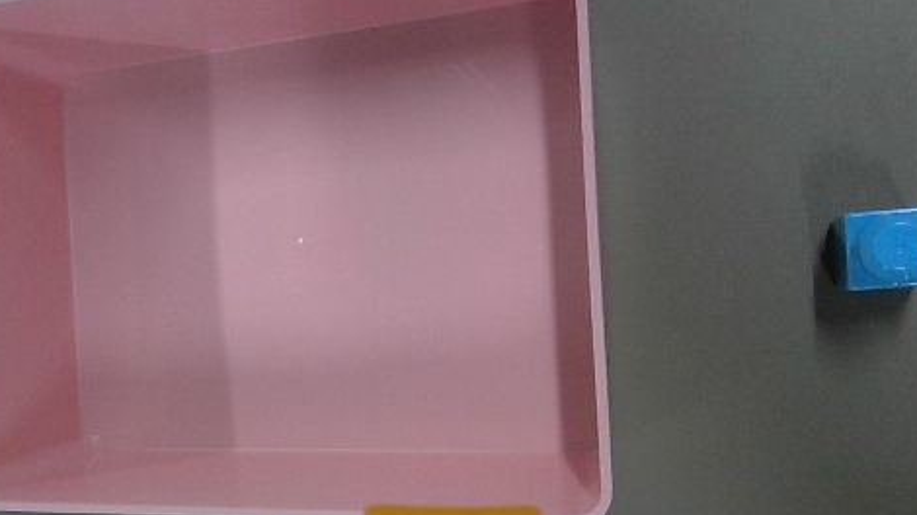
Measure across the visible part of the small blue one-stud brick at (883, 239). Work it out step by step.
Actual span ~ 3.0 cm
Edges: (882, 211), (887, 287)
Span in pixels = sqrt((887 - 882)**2 + (287 - 211)**2) = 76 px
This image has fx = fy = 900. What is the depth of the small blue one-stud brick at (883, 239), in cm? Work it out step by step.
Distance = focal length * actual span / span in pixels = 900 * 3.0 / 76 = 35.5 cm
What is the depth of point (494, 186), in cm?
44.6
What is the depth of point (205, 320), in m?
0.501
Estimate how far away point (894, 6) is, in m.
0.389
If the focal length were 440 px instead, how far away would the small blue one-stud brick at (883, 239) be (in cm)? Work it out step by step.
Distance = focal length * actual span / span in pixels = 440 * 3.0 / 76 = 17.4 cm
